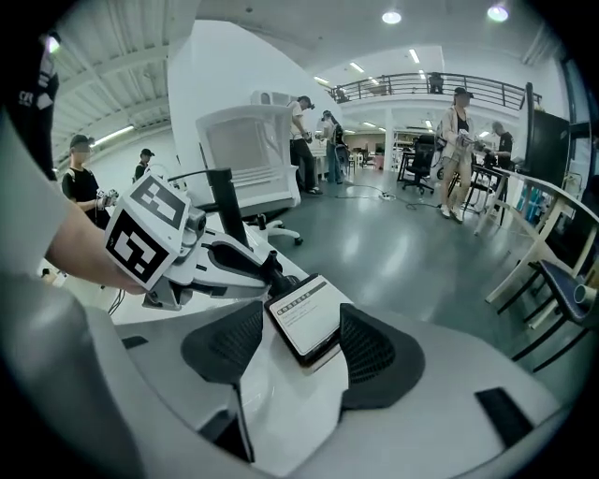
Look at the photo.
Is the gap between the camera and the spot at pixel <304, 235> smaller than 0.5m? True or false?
False.
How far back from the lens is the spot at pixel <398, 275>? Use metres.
0.77m.
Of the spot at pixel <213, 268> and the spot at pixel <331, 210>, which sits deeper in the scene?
The spot at pixel <331, 210>.
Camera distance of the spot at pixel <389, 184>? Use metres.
2.63m.
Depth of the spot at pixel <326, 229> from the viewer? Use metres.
1.31m.
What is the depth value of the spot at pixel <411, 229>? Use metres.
1.17m.
